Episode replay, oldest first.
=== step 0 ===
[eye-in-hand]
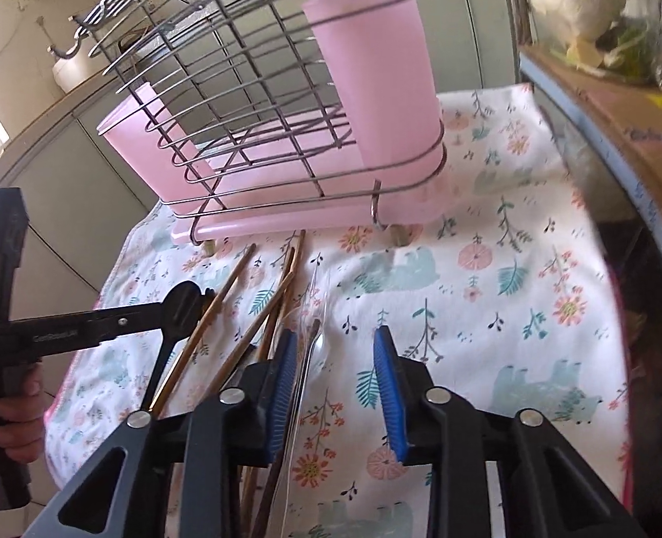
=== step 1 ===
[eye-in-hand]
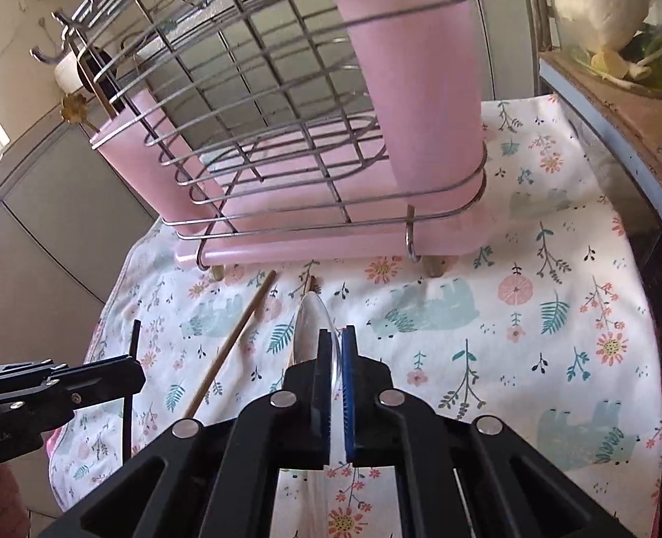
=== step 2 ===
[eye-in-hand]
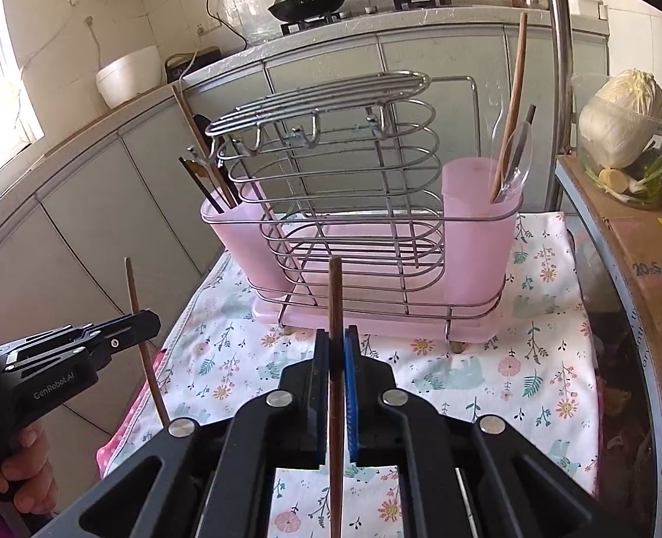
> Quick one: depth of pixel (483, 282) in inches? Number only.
9.0
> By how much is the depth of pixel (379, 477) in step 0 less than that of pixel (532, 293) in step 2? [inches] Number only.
6.2
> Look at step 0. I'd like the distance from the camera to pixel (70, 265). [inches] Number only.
26.9
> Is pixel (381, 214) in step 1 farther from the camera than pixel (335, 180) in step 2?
no
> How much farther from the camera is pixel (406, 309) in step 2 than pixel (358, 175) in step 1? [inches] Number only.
2.4
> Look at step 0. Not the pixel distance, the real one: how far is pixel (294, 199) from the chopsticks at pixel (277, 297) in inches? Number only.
2.9
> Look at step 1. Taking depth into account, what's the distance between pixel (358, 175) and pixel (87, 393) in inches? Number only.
8.6
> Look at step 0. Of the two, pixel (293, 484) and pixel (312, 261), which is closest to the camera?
pixel (293, 484)
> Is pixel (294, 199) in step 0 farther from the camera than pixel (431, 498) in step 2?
yes
